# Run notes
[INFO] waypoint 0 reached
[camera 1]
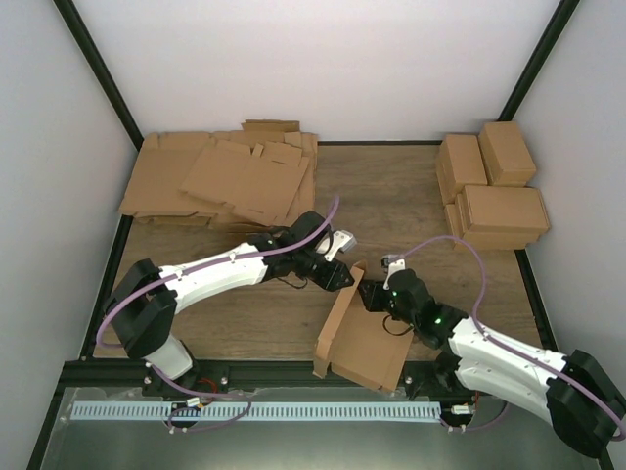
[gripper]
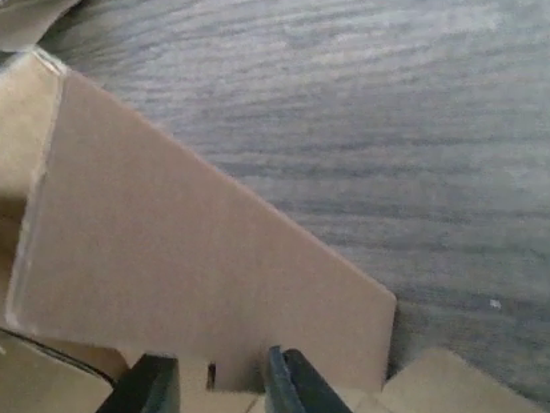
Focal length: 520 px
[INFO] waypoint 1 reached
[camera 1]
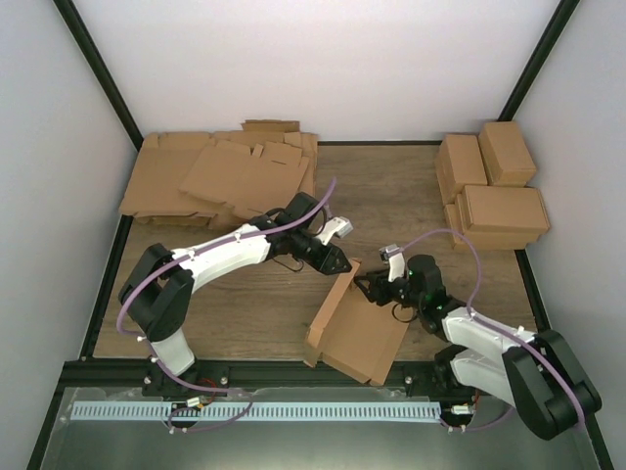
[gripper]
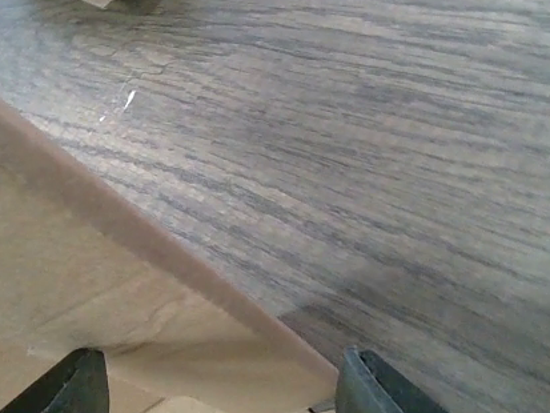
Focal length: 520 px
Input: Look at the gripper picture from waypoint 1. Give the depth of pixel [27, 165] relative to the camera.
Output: 2.2 inches
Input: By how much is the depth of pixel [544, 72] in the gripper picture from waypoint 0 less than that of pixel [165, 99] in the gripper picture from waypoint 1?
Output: 3.1 inches
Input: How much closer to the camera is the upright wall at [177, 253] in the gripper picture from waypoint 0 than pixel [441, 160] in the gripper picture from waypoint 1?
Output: 3.9 inches
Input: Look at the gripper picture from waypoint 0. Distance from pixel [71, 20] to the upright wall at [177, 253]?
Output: 10.7 inches
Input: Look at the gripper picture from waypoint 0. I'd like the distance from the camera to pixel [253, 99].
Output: 8.2 inches
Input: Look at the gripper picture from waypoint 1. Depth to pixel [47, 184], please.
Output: 2.4 inches
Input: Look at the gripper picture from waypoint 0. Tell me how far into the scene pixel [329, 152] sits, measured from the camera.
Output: 7.3 inches
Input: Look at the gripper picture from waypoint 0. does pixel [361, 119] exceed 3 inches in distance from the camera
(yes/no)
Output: Yes
